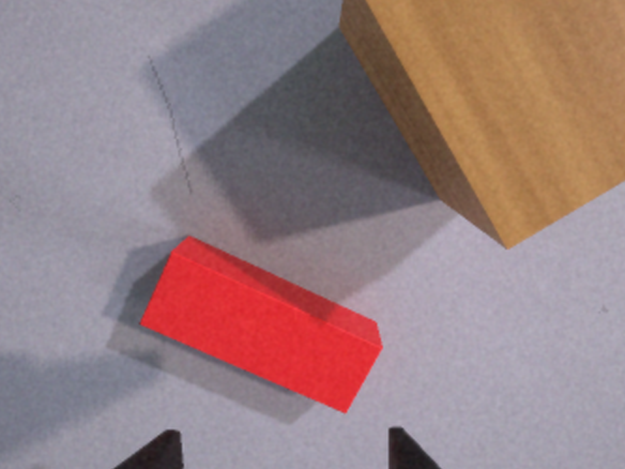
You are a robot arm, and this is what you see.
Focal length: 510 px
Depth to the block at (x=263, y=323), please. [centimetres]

Around 12.8 cm.

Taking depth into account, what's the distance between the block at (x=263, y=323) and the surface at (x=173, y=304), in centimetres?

Estimated: 2.3 cm.

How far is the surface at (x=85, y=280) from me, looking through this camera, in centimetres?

Maybe 14.5 cm.

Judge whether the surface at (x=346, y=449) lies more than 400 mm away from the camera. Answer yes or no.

No

